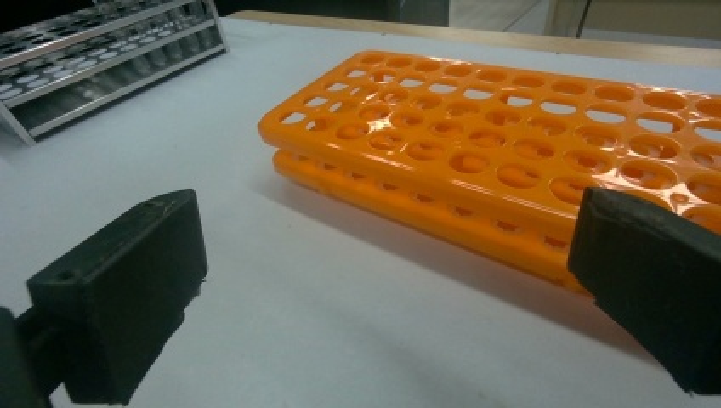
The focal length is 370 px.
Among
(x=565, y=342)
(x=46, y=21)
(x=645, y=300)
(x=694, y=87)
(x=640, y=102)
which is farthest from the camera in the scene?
(x=46, y=21)

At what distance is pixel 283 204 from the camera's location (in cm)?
24.1

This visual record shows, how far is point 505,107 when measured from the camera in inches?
7.98

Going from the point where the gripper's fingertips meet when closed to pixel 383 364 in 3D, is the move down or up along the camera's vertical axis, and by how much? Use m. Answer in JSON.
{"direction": "down", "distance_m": 0.061}

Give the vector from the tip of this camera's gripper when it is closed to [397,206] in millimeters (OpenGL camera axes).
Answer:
(11, 5, -83)

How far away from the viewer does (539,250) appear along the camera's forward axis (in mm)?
157

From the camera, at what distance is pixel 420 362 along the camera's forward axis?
153 millimetres

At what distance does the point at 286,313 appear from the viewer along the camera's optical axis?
0.18 m

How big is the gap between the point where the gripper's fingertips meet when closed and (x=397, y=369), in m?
0.07

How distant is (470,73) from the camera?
239 mm

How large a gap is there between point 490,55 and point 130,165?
13.77 inches

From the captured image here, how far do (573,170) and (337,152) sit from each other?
0.365ft

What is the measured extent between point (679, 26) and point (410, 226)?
145.9cm

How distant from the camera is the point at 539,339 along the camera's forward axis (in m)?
0.15

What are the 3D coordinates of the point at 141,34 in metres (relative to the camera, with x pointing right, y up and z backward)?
(-0.237, 0.184, -0.399)

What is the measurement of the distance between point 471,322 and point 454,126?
0.326ft

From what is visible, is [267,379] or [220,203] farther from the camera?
[220,203]

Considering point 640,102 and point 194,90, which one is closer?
point 640,102

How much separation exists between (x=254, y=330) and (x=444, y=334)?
88 millimetres

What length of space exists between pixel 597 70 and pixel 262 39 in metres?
0.40

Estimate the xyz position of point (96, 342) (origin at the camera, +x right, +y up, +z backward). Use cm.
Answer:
(-4.0, -2.1, -5.6)

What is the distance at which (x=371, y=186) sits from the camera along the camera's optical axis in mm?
205

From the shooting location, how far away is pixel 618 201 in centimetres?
7.1

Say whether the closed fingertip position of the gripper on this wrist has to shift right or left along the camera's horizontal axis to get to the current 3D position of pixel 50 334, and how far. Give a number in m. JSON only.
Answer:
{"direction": "left", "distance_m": 0.055}

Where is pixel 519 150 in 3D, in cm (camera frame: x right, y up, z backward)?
(7.6, 2.5, -17.5)

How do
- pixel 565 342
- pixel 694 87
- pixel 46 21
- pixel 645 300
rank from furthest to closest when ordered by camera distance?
pixel 46 21 > pixel 694 87 > pixel 565 342 > pixel 645 300

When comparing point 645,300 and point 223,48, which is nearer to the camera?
point 645,300
